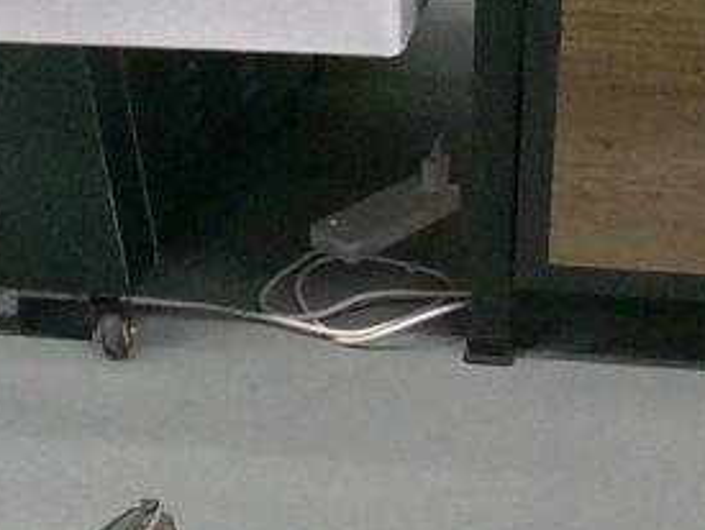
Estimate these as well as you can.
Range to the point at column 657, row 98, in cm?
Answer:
83.9
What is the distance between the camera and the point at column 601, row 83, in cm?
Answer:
84.4
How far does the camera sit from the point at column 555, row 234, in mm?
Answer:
920
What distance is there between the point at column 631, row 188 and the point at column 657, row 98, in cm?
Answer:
8.4
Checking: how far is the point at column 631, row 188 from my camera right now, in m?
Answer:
0.881
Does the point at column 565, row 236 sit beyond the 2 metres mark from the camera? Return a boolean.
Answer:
false
